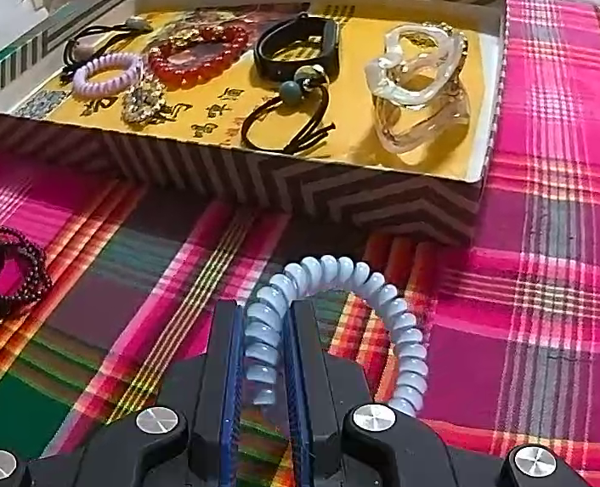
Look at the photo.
- Which one's nearer, the spot at (256, 282) or the spot at (478, 114)?
(A) the spot at (478, 114)
(B) the spot at (256, 282)
- B
- Which has the larger depth value, the spot at (342, 41) or the spot at (236, 127)?
(A) the spot at (342, 41)
(B) the spot at (236, 127)
- A
- Can you tell how far the spot at (483, 440) is from the camera?
(A) 8.6 centimeters
(B) 15.1 centimeters
(C) 26.3 centimeters
(D) 4.9 centimeters
- B
- What's the distance from my viewpoint to the spot at (351, 156)?
(A) 14.1 centimeters
(B) 24.9 centimeters
- B
